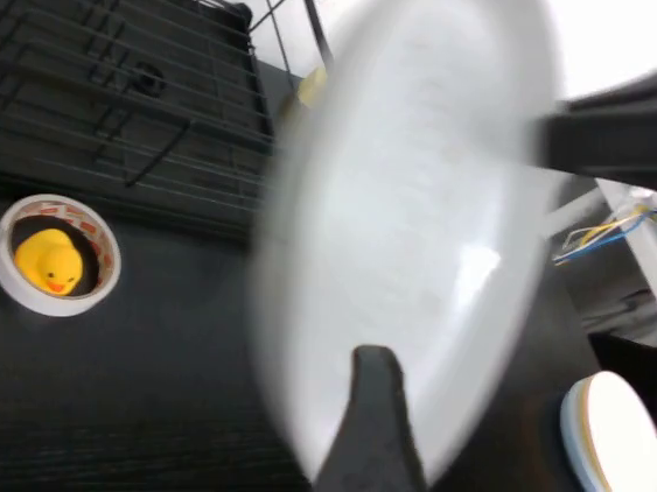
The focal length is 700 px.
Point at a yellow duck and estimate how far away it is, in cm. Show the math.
Pixel: (48, 261)
Edges: (28, 238), (74, 285)
Apparent size = √((74 - 28)² + (285 - 238)²) = 66 px
Actual size ≈ 4.9 cm
Depth = focal length × actual size / apparent size = 700 × 4.9 / 66 = 52.0 cm
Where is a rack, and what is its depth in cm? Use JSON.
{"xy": [134, 136], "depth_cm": 66.0}
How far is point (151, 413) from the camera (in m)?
0.525
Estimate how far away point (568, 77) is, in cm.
106.5
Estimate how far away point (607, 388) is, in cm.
88.0
